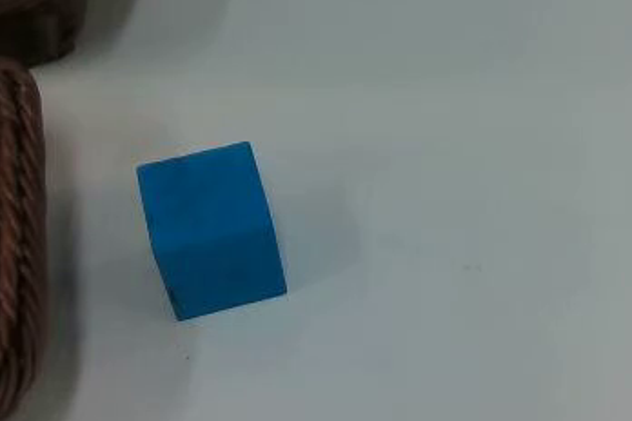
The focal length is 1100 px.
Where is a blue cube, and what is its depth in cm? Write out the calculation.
Position in the image: (206, 207)
Edge pixels: (192, 155), (230, 307)
Span in the image = √((230 - 192)² + (307 - 155)²) = 157 px
Actual span ≈ 6.6 cm
Depth = focal length · actual span / span in the image = 1100 · 6.6 / 157 = 46.2 cm
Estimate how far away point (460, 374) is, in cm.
45.1
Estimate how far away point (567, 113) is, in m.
0.548
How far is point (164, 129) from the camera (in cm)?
55.0
